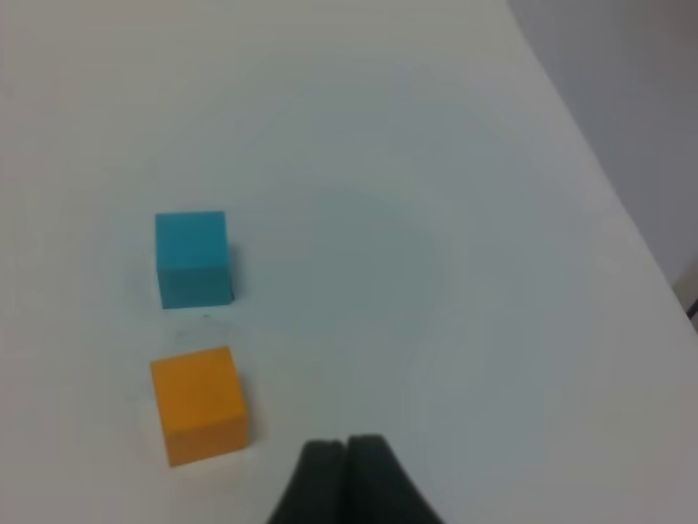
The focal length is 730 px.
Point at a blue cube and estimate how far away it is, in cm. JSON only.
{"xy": [193, 258], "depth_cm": 41.2}
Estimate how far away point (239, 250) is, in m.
0.472
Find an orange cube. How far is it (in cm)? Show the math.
Position in the image: (200, 405)
Edges: (191, 353), (212, 456)
Size in pixels = sqrt((212 - 191)**2 + (456 - 353)**2) = 105 px
Real size ~ 5.4 cm
Distance from the camera = focal length * real size / size in pixels = 730 * 5.4 / 105 = 37.5 cm
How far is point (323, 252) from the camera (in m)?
0.477
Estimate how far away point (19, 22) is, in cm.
59.7
